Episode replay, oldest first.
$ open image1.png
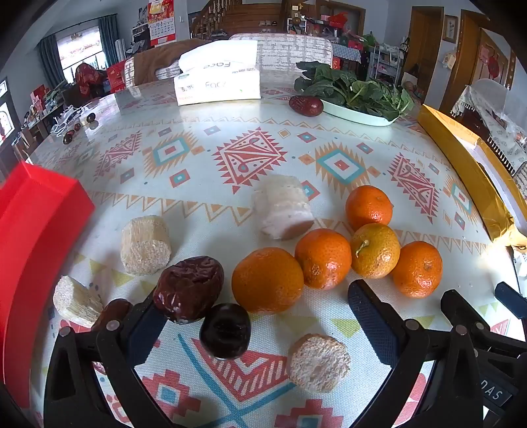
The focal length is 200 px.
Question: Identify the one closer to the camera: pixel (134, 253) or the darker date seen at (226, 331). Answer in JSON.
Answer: {"answer": "darker date seen at (226, 331)"}

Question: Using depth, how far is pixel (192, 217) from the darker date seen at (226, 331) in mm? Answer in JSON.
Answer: {"answer_mm": 93}

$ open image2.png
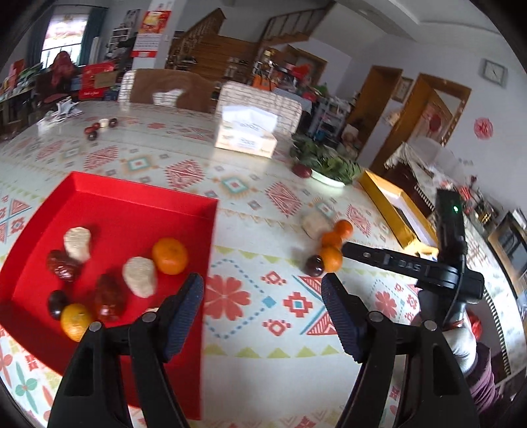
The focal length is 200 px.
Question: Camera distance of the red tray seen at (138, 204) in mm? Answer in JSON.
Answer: {"answer_mm": 238}

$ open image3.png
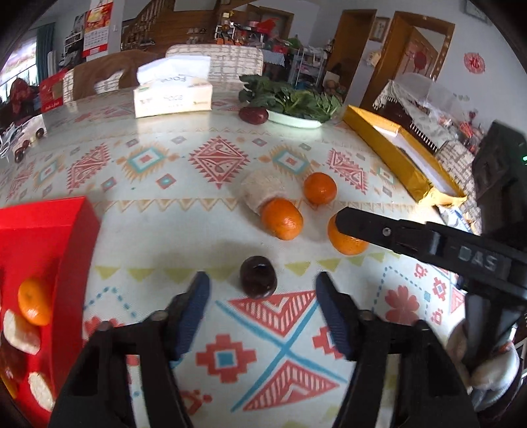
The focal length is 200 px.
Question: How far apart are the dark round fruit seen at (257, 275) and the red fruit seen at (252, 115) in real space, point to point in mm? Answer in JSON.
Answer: {"answer_mm": 267}

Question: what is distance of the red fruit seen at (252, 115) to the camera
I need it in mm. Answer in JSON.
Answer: {"answer_mm": 293}

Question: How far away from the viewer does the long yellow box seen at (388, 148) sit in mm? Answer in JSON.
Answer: {"answer_mm": 315}

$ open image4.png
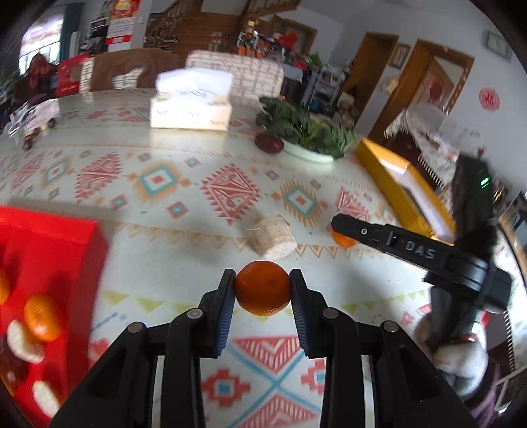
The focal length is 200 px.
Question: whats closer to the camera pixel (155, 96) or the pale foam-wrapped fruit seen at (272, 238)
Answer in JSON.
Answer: {"answer": "pale foam-wrapped fruit seen at (272, 238)"}

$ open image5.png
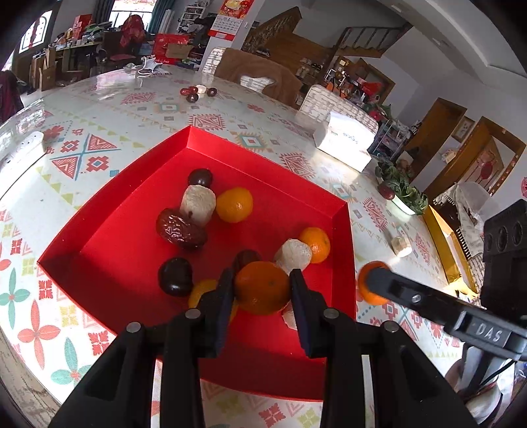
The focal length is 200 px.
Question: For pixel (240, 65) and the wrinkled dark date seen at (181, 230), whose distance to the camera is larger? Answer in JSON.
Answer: {"answer": "pixel (240, 65)"}

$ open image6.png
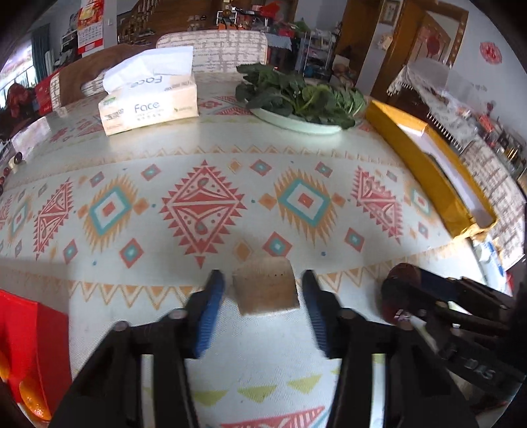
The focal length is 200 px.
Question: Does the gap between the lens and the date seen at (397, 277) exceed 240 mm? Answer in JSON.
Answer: {"answer": false}

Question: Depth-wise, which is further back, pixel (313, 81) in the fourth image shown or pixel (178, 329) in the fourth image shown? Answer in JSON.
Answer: {"answer": "pixel (313, 81) in the fourth image shown"}

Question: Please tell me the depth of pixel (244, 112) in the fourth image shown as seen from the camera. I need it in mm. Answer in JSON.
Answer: {"answer_mm": 438}

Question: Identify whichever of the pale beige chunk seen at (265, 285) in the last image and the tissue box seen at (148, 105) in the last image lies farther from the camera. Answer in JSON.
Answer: {"answer": "tissue box"}

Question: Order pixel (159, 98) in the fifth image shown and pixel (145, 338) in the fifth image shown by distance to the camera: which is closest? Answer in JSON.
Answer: {"answer": "pixel (145, 338) in the fifth image shown"}

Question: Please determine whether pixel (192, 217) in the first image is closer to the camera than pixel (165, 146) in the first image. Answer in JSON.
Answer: {"answer": true}

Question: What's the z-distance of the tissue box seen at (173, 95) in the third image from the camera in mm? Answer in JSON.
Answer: {"answer_mm": 268}

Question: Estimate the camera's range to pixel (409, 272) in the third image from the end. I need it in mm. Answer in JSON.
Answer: {"answer_mm": 240}

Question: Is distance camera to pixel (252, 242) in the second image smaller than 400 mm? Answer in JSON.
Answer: {"answer": true}

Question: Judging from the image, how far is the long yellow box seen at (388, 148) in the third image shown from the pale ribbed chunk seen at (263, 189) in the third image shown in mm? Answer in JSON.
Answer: {"answer_mm": 306}

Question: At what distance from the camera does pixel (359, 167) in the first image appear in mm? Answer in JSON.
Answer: {"answer_mm": 184}

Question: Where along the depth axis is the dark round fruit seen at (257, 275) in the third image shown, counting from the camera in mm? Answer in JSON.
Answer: {"answer_mm": 121}

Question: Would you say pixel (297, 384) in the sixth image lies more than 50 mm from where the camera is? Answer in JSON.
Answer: {"answer": true}

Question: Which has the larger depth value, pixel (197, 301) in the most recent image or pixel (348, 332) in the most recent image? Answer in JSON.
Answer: {"answer": "pixel (197, 301) in the most recent image"}

